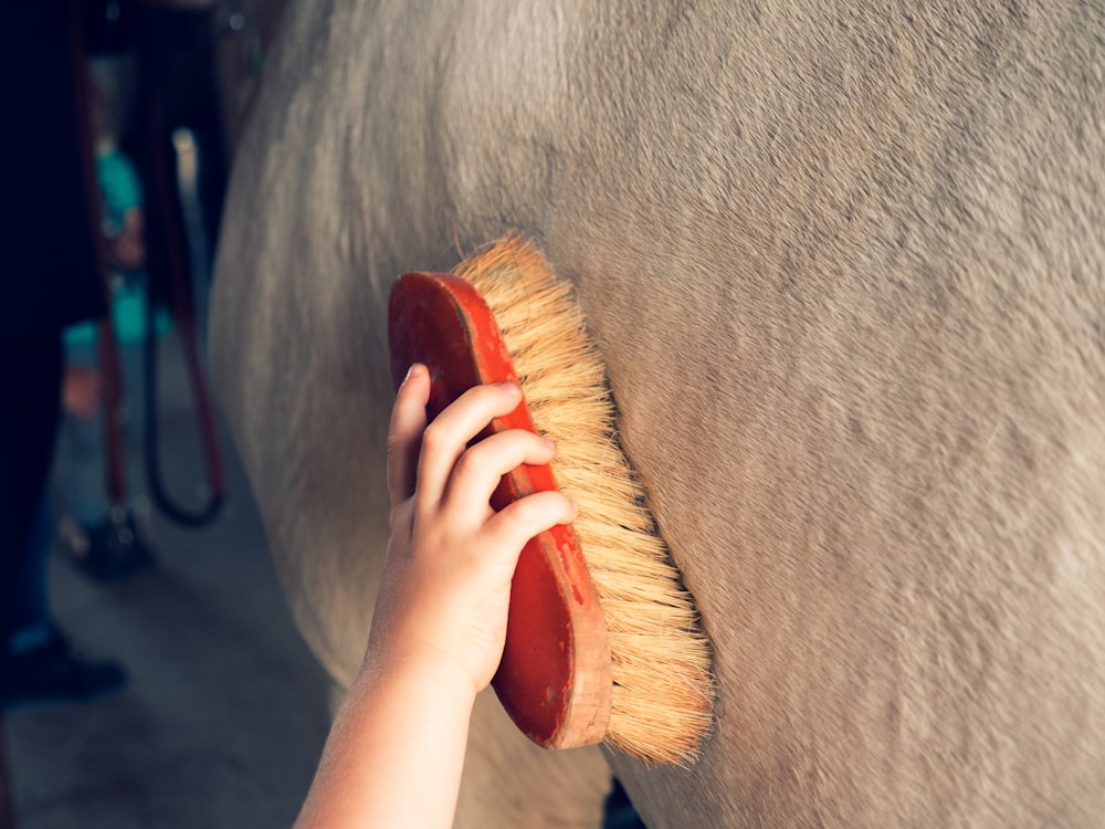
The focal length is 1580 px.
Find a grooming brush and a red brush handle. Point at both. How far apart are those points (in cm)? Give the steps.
Grooming brush: pixel (610, 554), depth: about 57.2 cm
Red brush handle: pixel (550, 562), depth: about 56.3 cm
Difference across the image: about 2.2 cm
Depth difference = 57.2 - 56.3 = 0.9 cm
Distance = sqrt(difference across the image^2 + depth difference^2) = sqrt(2.2^2 + 0.9^2) = 2.4 cm
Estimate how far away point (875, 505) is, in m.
0.47
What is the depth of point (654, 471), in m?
0.56
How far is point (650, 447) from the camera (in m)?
0.56
